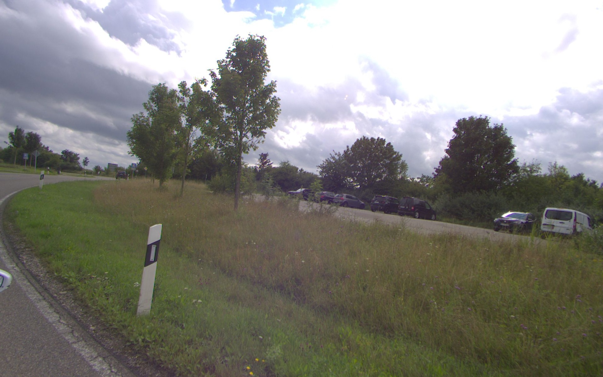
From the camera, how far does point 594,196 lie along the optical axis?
26968 mm

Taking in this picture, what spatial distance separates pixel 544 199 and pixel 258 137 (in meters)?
27.0

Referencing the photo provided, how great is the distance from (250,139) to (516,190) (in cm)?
2972

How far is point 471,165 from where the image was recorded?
31.7 m

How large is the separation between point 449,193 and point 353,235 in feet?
94.2

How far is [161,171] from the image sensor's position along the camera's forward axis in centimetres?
2247

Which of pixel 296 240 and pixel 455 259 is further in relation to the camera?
pixel 296 240

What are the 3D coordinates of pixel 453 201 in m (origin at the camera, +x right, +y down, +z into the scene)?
(14.73, 0.40, 30.38)

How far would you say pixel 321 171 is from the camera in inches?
1938

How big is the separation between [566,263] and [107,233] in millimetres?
10813

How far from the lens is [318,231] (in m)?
10.2

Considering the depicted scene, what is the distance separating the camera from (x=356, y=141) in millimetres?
45745

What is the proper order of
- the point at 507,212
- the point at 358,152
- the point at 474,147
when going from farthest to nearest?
the point at 358,152
the point at 474,147
the point at 507,212

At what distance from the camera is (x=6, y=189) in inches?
567

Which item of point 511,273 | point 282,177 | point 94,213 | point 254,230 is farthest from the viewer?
point 282,177

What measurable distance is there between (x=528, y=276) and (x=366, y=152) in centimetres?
3828

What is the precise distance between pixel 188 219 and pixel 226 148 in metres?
3.25

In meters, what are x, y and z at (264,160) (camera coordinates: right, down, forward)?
(-8.61, -8.00, 70.34)

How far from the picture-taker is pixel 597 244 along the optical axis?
8042mm

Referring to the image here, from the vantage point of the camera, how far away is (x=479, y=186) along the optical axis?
32.3 metres

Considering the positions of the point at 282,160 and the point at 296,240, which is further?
the point at 282,160

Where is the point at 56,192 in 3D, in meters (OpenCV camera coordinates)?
(-12.12, -0.20, 15.26)
